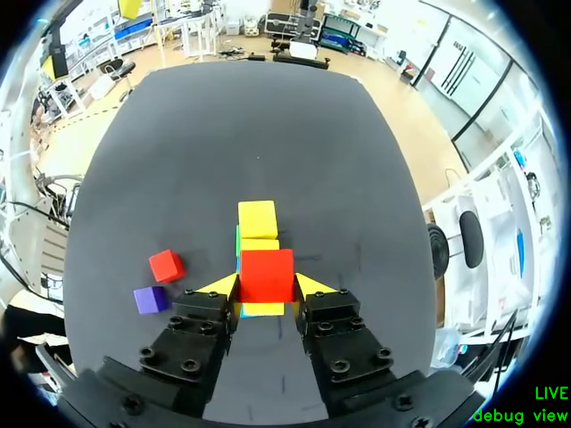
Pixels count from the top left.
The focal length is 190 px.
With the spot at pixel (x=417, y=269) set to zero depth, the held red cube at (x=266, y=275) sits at -0.140 m.
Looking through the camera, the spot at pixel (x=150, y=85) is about 0.345 m away.
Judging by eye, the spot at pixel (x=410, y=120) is 1.762 m from the camera.
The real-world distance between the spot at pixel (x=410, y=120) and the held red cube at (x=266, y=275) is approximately 2.687 m.
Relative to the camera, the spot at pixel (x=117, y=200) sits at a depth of 0.225 m.
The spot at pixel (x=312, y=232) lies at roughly 0.246 m from the camera.
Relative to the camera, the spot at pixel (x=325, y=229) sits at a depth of 0.249 m.
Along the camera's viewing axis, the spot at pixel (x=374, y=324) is 0.201 m out.
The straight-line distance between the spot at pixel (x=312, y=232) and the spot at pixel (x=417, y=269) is 0.209 m.
